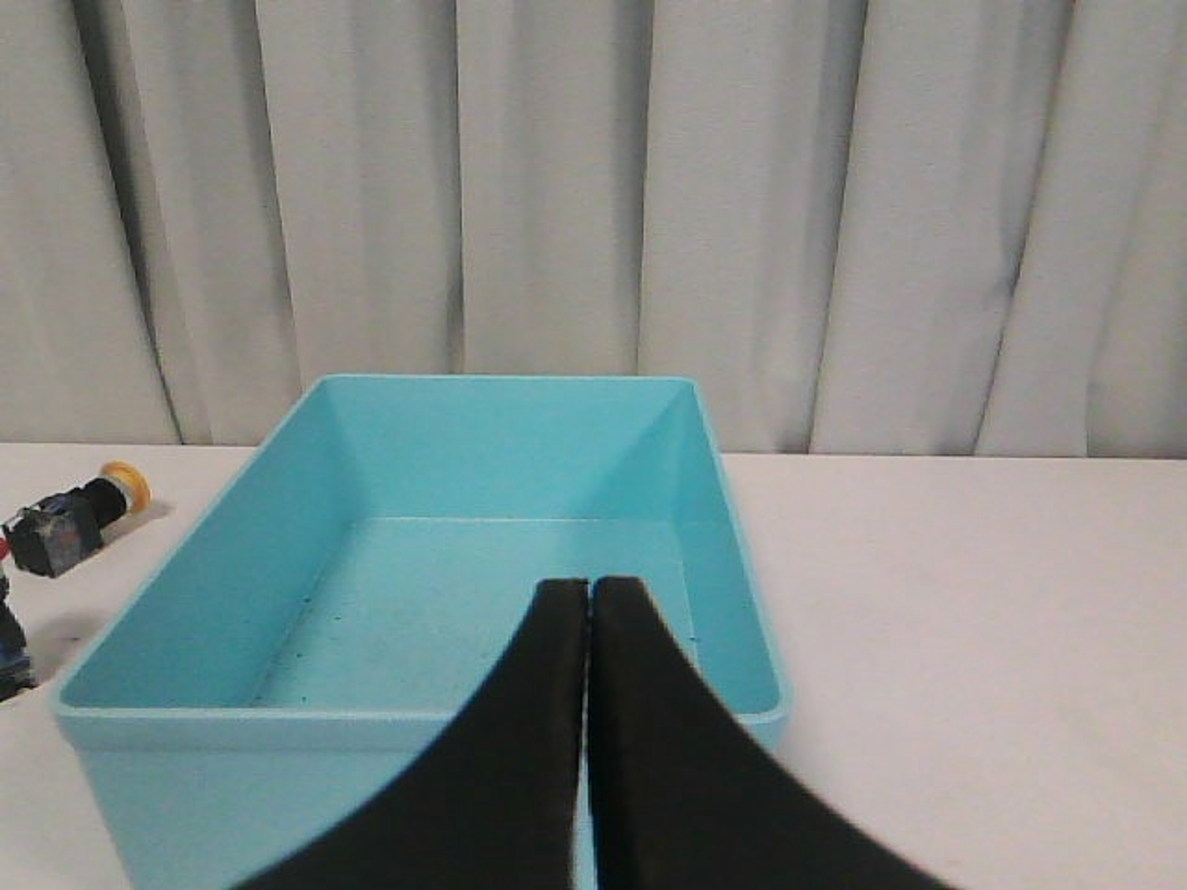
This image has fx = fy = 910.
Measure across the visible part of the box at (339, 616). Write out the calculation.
Real span ≈ 26.6 cm
Endpoints: (57, 688), (735, 517)
Apparent span = √((735 - 57)² + (688 - 517)²) = 699 px
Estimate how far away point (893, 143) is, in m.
0.588
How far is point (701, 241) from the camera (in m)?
0.624
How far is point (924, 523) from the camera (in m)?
0.605
